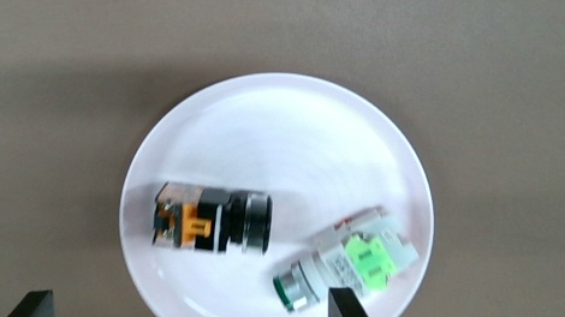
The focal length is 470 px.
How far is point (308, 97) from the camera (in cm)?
26.9
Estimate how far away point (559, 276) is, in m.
0.281
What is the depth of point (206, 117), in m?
0.277
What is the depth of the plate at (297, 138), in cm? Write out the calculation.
True size ≈ 18.5 cm
Edge pixels: (140, 293), (410, 146)
Apparent size = √((410 - 140)² + (293 - 146)²) = 307 px
Depth = focal length × true size / apparent size = 470 × 18.5 / 307 = 28.3 cm
